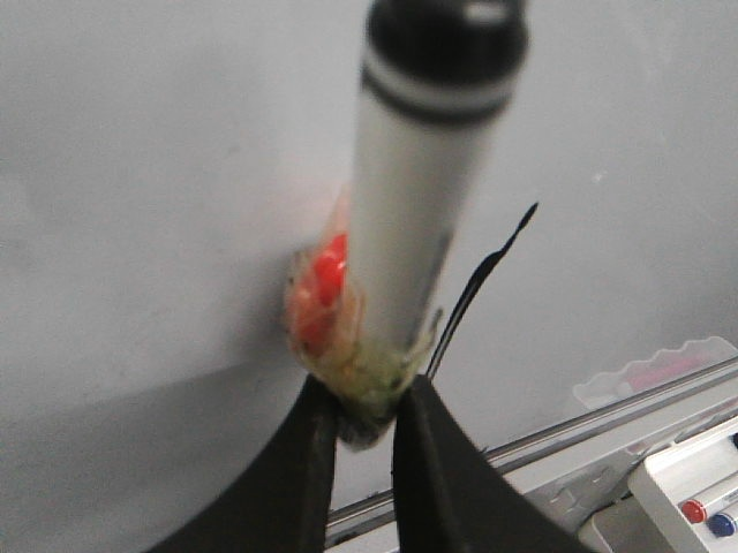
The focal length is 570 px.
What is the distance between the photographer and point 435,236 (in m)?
0.112

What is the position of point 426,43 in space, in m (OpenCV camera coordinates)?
(0.009, -0.032, 0.087)

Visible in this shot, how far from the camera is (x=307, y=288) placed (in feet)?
0.342

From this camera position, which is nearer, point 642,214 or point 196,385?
point 196,385

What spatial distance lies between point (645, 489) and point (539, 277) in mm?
330

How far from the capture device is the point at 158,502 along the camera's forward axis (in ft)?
0.509

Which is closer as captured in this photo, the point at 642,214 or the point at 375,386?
the point at 375,386

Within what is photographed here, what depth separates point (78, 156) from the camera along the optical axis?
0.086 meters

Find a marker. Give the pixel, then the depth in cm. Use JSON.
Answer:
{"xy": [420, 197], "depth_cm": 9.9}

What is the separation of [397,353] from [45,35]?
0.241 ft

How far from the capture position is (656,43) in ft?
0.421

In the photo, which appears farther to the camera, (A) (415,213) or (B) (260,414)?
(B) (260,414)

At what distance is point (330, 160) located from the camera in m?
0.108

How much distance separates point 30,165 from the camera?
0.084 m

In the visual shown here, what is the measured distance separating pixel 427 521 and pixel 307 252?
2.22 inches

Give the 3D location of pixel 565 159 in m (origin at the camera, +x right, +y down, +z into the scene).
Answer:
(0.048, -0.023, 0.140)

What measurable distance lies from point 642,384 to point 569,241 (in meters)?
0.151

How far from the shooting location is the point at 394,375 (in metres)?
0.104
